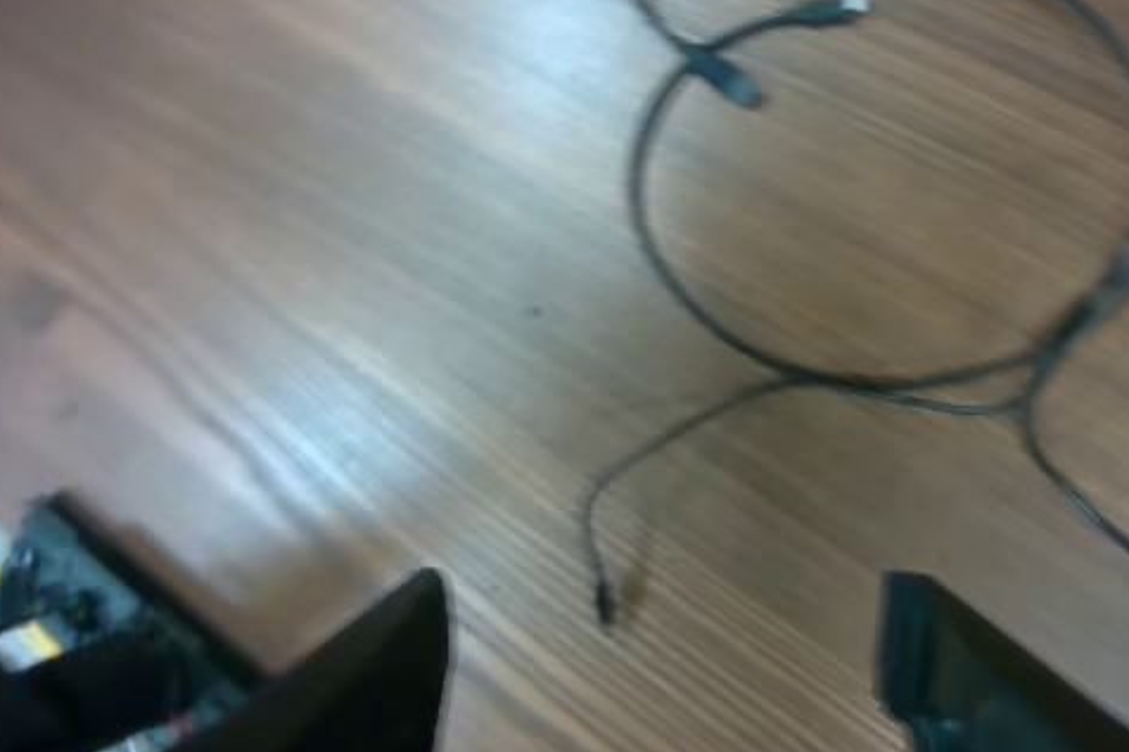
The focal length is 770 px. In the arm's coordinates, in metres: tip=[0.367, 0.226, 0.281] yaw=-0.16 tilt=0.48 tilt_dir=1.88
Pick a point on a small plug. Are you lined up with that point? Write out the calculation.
Small plug: at (831, 10)
Spot straight below the gripper: (818, 399)
Gap right in the picture ≈ 0.006 m
Gap up in the picture ≈ 0.189 m
Picture right, in the arm's axes = (cos(yaw), sin(yaw)) = (cos(-0.16), sin(-0.16)) = (0.987, -0.159)
Picture up, in the arm's axes = (-sin(yaw), cos(yaw)) = (0.159, 0.987)
Move = gap right × picture right + gap up × picture up = 0.006 × (0.987, -0.159) + 0.189 × (0.159, 0.987) = (0.036, 0.186) m
New position = tip + move = (0.367, 0.226) + (0.036, 0.186) = (0.403, 0.412) m
Distance to move = √(0.036² + 0.186²) = 0.189 m
Lined up (within 0.02 m)? 0.189 ≥ 0.02, so no
